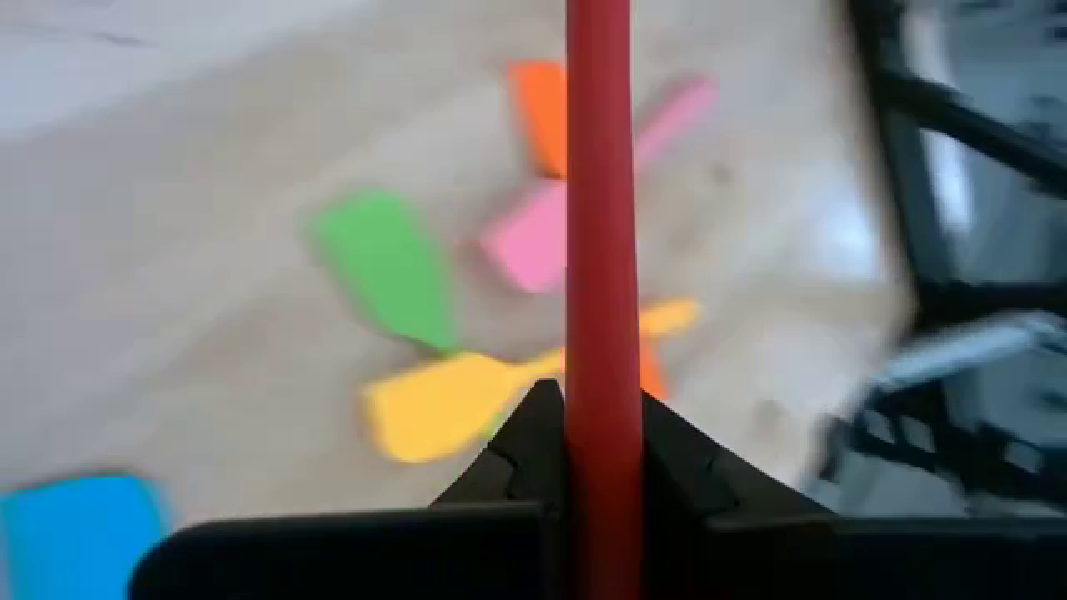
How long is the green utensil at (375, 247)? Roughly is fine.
That's around 7 cm.
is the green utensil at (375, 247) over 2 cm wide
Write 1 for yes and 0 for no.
1
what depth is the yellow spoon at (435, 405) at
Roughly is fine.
The depth is 22 cm.
